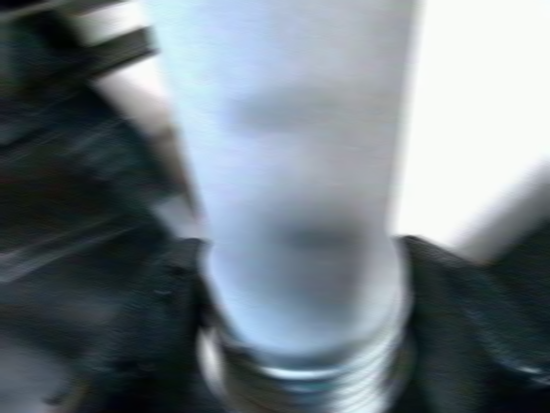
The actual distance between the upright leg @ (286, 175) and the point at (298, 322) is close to 0.033 meters.
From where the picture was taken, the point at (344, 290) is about 0.072 meters away.
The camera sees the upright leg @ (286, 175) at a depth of 0.058 meters.
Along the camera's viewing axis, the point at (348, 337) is 0.076 meters out.
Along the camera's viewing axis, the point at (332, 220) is 0.063 meters out.
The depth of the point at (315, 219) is 0.063 meters.
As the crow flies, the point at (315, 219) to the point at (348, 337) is 0.030 meters.
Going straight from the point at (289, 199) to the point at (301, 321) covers 0.028 meters.
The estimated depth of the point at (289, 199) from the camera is 0.060 meters.
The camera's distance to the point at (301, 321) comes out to 0.074 meters.
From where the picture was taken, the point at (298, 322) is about 0.074 meters away.
